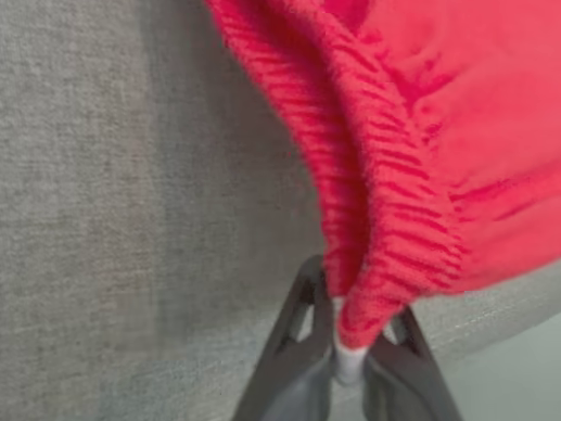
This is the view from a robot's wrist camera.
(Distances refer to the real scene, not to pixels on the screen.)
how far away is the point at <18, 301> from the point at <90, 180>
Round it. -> Best guess: 0.03 m.
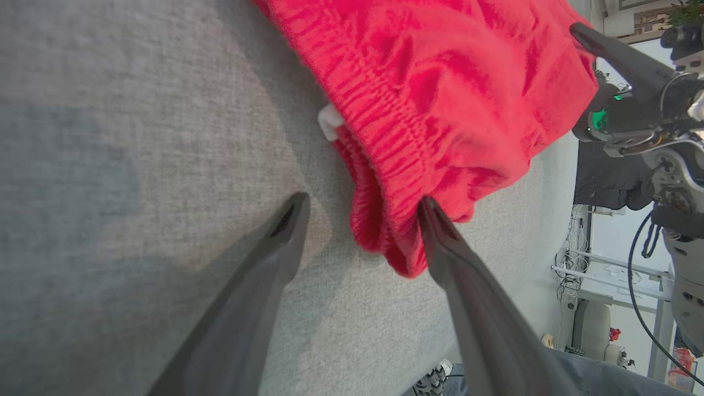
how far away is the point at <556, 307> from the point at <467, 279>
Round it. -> Best guess: 3.02 m.
